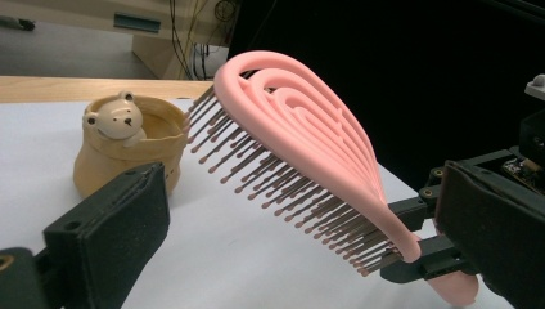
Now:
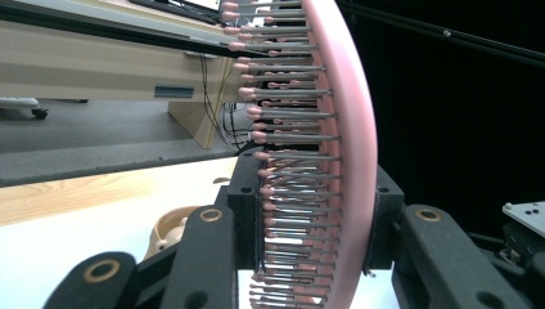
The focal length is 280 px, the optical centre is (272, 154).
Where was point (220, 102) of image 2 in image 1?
[190, 41]
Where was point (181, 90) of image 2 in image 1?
[146, 23]
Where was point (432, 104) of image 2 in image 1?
[411, 55]
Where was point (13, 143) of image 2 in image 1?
out of view
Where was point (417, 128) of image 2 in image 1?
[393, 79]
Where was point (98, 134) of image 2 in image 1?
[48, 67]
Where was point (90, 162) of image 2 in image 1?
hidden
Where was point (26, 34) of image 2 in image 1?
out of view
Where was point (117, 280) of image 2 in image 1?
on the gripper
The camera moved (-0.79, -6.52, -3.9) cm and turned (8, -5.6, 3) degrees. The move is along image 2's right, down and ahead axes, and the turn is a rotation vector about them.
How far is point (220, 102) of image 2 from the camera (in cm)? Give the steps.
In image 1: (190, 41)
Lens distortion: small
Without the rotation = (190, 41) rotated by (-8, 5.6, -3) degrees = (217, 90)
Shift in y = 90 − 102 = -12 px
Pixels from centre = 90 − 154 = -64 px
Depth = (focal length × move down − pixels from centre × move ahead) ÷ shift = (280 × (-6.52) − (-64) × (-3.9)) ÷ (-12) = (-1825.6 − 249.6) ÷ (-12) = -2075.2 ÷ (-12) = 172.9 cm
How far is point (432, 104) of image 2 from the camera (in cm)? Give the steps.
In image 1: (411, 55)
Lens distortion: small
Without the rotation = (411, 55) rotated by (-8, 5.6, -3) degrees = (436, 85)
Shift in y = 85 − 104 = -19 px
Pixels from centre = 85 − 154 = -69 px
Depth = (focal length × move down − pixels from centre × move ahead) ÷ shift = (280 × (-6.52) − (-69) × (-3.9)) ÷ (-19) = (-1825.6 − 269.1) ÷ (-19) = -2094.7 ÷ (-19) = 110.2 cm
